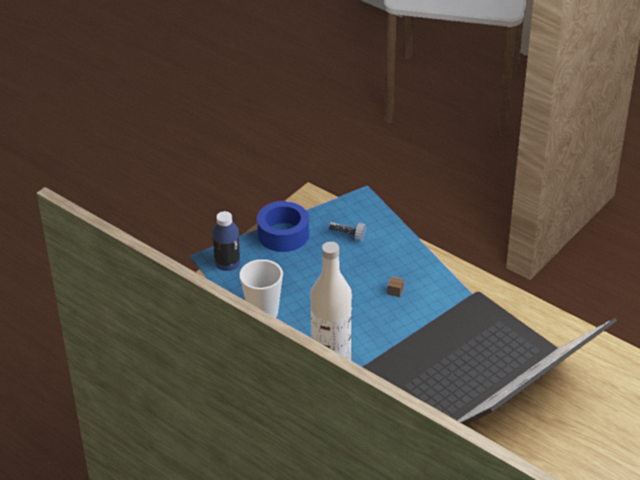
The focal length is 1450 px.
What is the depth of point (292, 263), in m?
3.048
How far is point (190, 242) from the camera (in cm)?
444.1
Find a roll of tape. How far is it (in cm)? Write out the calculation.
Pixel: (286, 236)
Opposite edges: (258, 226), (308, 226)
Apparent size = 308 - 258 = 50 px
True size ~ 10.5 cm
Distance from the camera = focal length * true size / apparent size = 1450 * 10.5 / 50 = 304.5 cm
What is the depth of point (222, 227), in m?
2.968
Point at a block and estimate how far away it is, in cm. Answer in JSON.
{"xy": [395, 287], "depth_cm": 295.3}
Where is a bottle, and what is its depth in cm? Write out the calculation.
Pixel: (226, 243)
Opposite edges: (213, 242), (238, 240)
Apparent size = sqrt((238 - 213)**2 + (242 - 240)**2) = 25 px
True size ~ 5.1 cm
Distance from the camera = focal length * true size / apparent size = 1450 * 5.1 / 25 = 295.8 cm
